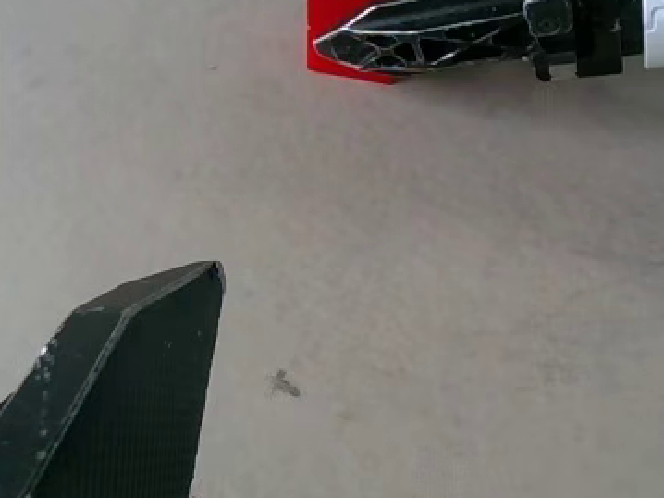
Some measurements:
Tell me how far into the scene point (544, 250) sits, measured from the camera. Round it. Don't use digits. -> twenty-two centimetres
Which one is less deep in the scene, point (485, 437) or point (505, 121)? -> point (485, 437)
In this image, is point (587, 82) over 10 centimetres away from the camera? -> yep
Point (485, 437) is how far from point (452, 326)? Round it. Don't use digits. -> three centimetres
What's the camera depth reading for point (246, 497)? Round it. Don't use digits. -> eighteen centimetres
Point (452, 326) — depth? Round it. Don't use digits. -> twenty centimetres
depth of point (539, 17)
Round it. Don't use digits. -> nineteen centimetres
